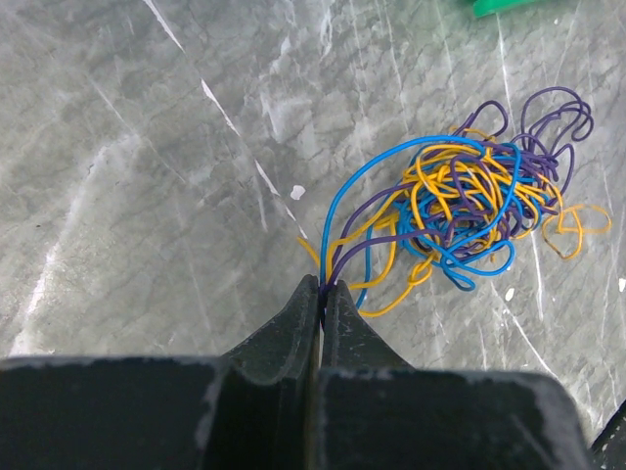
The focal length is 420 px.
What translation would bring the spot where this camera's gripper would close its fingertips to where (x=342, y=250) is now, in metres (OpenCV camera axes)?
(0.009, -0.011, 0.053)

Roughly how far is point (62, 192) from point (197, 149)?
52 millimetres

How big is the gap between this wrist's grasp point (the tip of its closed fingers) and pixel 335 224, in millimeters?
58

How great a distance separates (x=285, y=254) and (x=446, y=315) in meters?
0.10

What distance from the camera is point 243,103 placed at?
186 mm

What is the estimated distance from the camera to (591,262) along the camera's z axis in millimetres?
266

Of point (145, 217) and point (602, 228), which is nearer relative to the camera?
point (145, 217)

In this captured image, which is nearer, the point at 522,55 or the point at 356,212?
the point at 356,212

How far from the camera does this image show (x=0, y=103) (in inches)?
6.16

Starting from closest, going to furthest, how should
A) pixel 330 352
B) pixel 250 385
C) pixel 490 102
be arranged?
pixel 250 385
pixel 330 352
pixel 490 102

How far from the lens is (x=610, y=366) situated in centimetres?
27.6

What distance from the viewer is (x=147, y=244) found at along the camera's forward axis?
0.570 ft

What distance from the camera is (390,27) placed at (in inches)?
8.27

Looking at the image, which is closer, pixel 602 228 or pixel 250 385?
pixel 250 385

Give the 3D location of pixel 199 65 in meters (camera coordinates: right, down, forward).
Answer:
(-0.047, -0.070, 0.179)

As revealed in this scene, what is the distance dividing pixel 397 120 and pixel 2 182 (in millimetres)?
167

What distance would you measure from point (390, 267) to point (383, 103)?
0.08m

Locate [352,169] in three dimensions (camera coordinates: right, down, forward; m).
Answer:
(0.020, -0.031, 0.204)

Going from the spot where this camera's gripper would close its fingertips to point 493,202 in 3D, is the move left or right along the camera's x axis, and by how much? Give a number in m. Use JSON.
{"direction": "right", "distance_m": 0.074}

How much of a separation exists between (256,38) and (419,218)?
106 mm

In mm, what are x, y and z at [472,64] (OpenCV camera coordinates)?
(89, -95, 228)

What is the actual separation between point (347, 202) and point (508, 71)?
5.11 inches

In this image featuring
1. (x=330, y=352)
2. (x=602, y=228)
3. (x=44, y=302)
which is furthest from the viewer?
(x=602, y=228)

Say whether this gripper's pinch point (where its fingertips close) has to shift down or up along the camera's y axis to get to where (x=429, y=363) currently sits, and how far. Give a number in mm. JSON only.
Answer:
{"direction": "down", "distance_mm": 51}

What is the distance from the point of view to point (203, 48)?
18.0 cm

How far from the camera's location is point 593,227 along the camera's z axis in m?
0.27

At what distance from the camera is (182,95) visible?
17.7 cm
